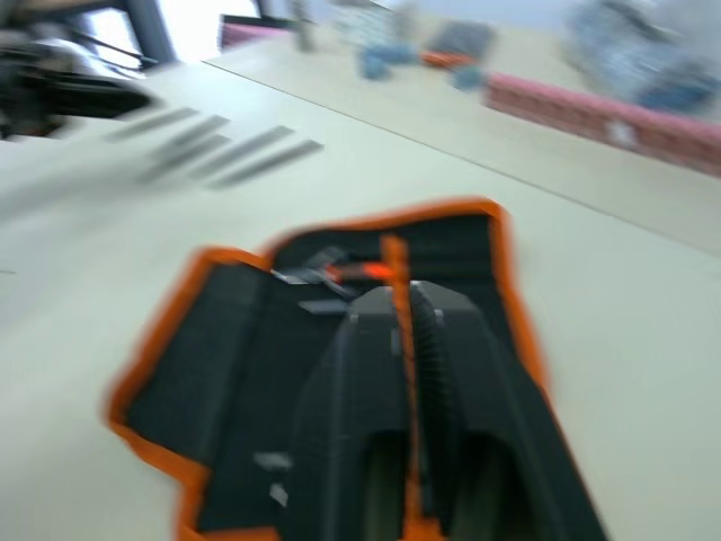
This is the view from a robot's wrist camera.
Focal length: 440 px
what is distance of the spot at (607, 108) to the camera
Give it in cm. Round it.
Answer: Its depth is about 36 cm.
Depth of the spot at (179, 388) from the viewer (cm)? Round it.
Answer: Close to 22 cm.
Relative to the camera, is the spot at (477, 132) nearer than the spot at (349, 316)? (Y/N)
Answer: N
